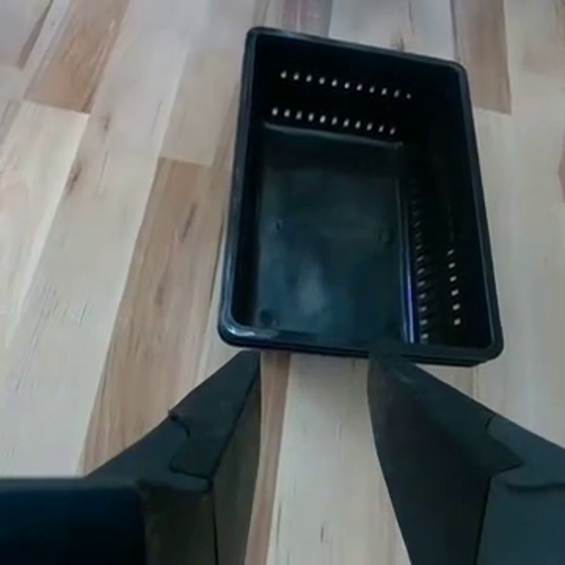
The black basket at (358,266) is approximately 113mm in width.
